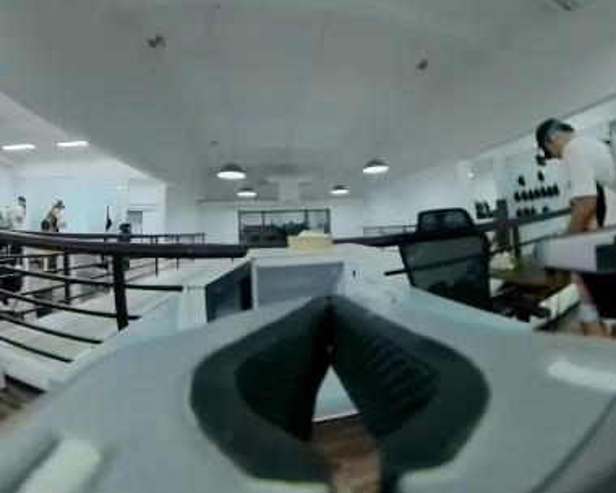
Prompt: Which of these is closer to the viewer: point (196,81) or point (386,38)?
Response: In this photo, of point (196,81) and point (386,38), the one closer to the camera is point (386,38).

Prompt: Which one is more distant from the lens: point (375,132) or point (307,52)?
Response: For point (375,132) versus point (307,52), the deeper object is point (375,132).

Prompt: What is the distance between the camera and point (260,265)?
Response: The distance between the camera and point (260,265) comes out to 0.86 m.

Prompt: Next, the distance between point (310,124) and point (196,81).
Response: Straight-line distance, point (310,124) to point (196,81): 2.36 m.

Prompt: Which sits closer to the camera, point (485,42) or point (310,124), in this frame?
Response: Of point (485,42) and point (310,124), the lower depth value goes to point (485,42).

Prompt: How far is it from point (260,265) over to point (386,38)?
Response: A string stretched from point (260,265) to point (386,38) would measure 3.47 m.

